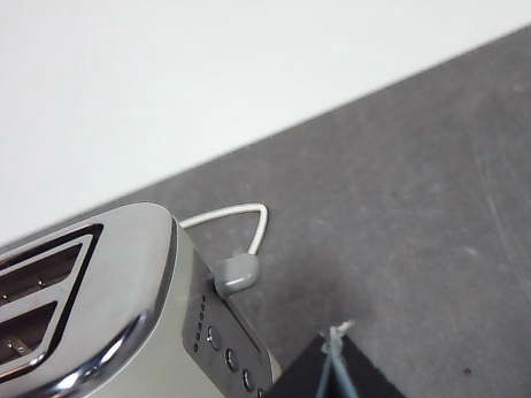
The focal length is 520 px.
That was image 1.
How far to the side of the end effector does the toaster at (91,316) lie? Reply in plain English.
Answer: Just about 117 millimetres left.
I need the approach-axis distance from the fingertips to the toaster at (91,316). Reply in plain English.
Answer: 102 millimetres in the pointing direction.
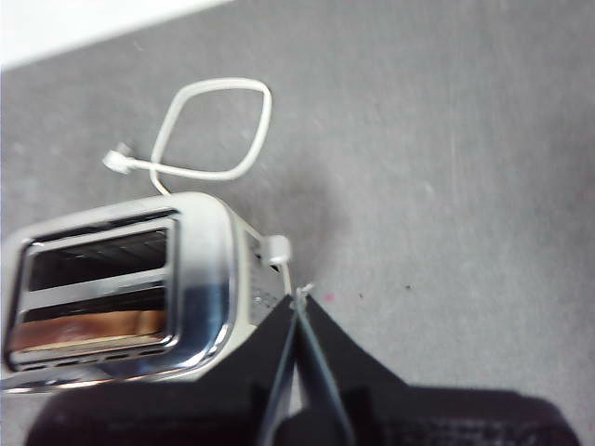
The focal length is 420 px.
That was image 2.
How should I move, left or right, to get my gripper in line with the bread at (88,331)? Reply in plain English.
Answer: Should be left.
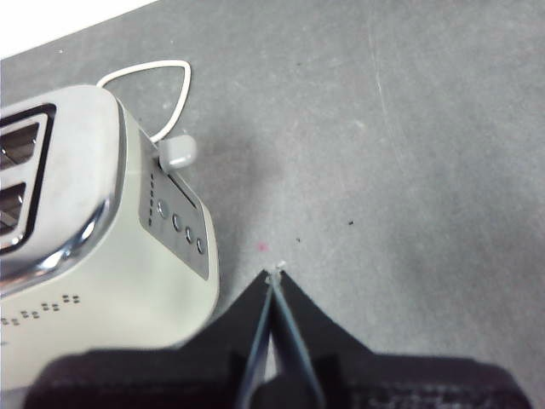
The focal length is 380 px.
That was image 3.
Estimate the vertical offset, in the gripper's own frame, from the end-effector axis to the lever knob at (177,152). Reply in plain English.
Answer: 6 millimetres up in the wrist view.
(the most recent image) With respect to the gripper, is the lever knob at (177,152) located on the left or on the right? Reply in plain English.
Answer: That's left.
